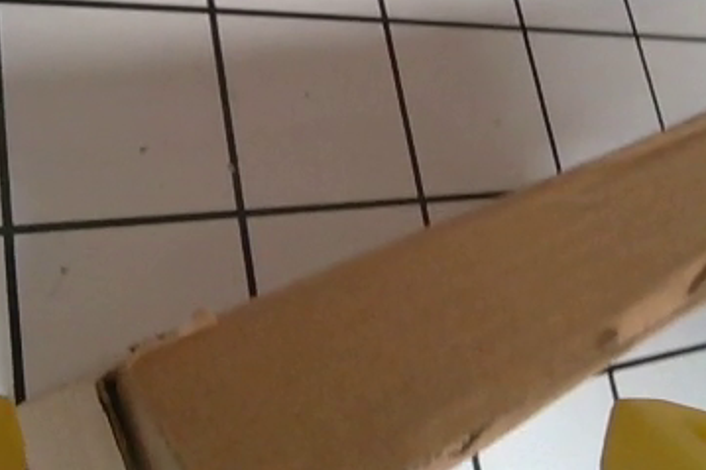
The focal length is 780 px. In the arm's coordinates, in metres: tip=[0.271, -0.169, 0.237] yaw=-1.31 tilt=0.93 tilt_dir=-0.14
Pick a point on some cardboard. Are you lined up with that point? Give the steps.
Cardboard: at (268, 427)
Where the gripper would land, going straight down: (166, 438)
Error right in the image: about 0.018 m
Error up in the image: about 0.002 m
Image right, in the arm's axes = (cos(yaw), sin(yaw)) = (cos(-1.31), sin(-1.31)) = (0.258, -0.966)
Image up, in the arm's axes = (-sin(yaw), cos(yaw)) = (0.966, 0.258)
Move = error right * image right + error up * image up = 0.018 * (0.258, -0.966) + 0.002 * (0.966, 0.258) = (0.007, -0.017) m
Target = tip + move = (0.271, -0.169) + (0.007, -0.017) = (0.278, -0.186) m
Length of the move = sqrt(0.007^2 + (-0.017)^2) = 0.018 m
Lined up (within 0.02 m)? 0.018 < 0.02, so yes
